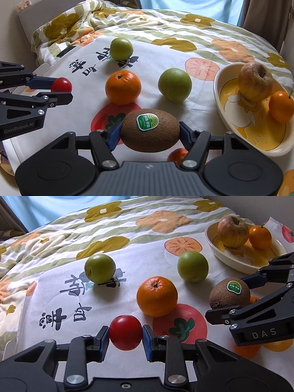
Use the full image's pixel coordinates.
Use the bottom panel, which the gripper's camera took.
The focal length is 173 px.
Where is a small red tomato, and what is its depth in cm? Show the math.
Pixel: (125, 332)
Opposite edges: (125, 314), (125, 350)
Apparent size = 350 − 314 = 36 px
True size ≈ 3.2 cm
Distance from the camera = focal length × true size ÷ apparent size = 173 × 3.2 ÷ 36 = 15.4 cm
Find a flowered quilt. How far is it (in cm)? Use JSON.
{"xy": [14, 250], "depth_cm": 93.1}
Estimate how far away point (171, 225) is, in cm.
81.3
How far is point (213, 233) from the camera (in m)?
0.343
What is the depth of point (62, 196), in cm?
132.0
